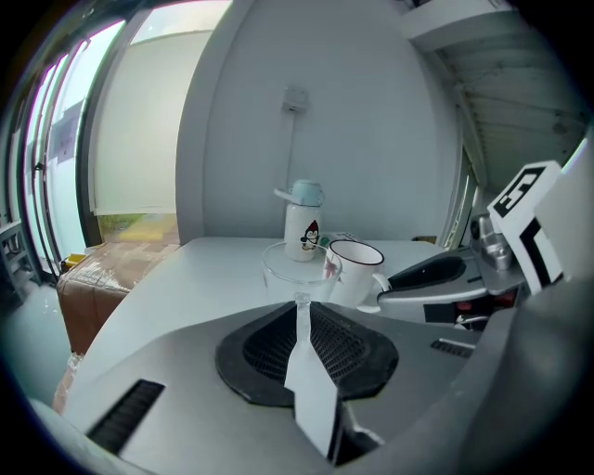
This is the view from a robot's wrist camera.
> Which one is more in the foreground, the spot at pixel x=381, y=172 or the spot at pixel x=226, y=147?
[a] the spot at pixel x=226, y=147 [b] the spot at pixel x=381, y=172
a
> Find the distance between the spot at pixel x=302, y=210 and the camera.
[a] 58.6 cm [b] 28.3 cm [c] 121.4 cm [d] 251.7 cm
b
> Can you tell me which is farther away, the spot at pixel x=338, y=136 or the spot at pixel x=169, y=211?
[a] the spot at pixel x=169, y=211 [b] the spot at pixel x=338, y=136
a
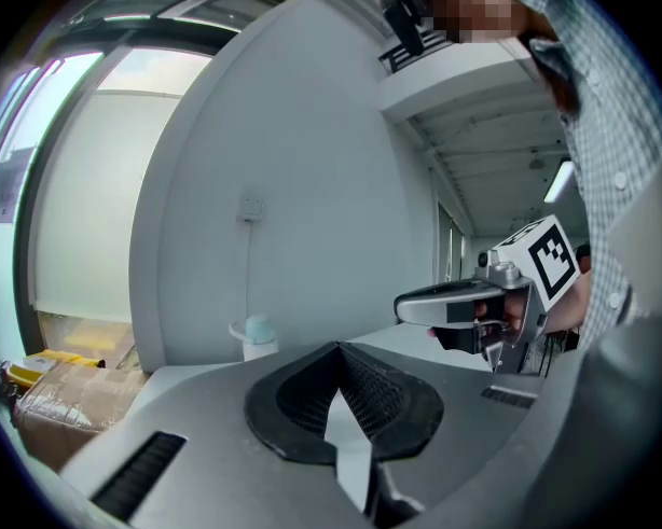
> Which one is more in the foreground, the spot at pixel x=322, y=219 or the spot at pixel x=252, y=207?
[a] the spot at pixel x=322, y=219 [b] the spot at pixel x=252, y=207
b
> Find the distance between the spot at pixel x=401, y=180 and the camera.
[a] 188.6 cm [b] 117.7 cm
b
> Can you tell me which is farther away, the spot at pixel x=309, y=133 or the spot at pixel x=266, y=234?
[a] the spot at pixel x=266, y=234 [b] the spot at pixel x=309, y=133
b
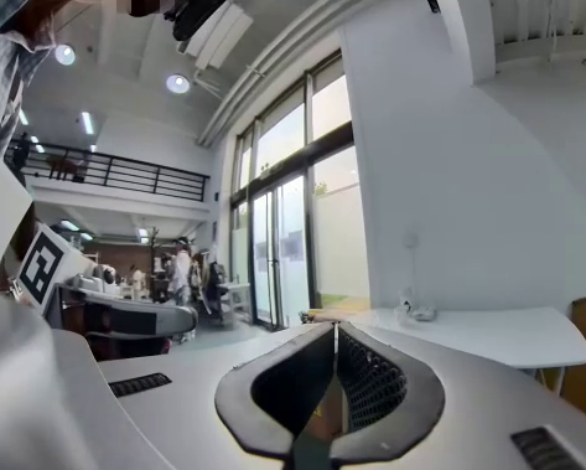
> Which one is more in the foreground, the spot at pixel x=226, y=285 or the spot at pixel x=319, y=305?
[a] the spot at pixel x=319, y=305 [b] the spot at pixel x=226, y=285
a
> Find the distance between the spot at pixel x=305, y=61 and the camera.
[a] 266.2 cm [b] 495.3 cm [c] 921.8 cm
a
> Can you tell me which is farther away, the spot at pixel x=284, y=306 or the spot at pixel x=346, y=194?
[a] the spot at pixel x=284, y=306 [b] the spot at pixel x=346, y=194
a
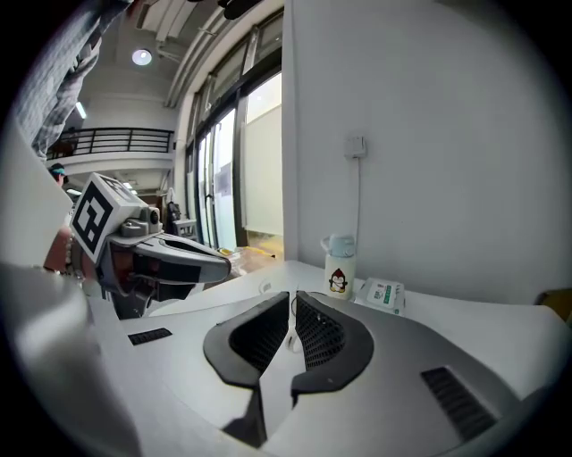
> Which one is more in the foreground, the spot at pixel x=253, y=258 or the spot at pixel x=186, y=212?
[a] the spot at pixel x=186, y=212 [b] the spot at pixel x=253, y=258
b
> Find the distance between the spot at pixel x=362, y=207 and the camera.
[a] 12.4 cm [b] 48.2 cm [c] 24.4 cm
b
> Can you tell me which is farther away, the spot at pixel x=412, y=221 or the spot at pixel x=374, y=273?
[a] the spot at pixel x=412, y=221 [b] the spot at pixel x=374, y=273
b
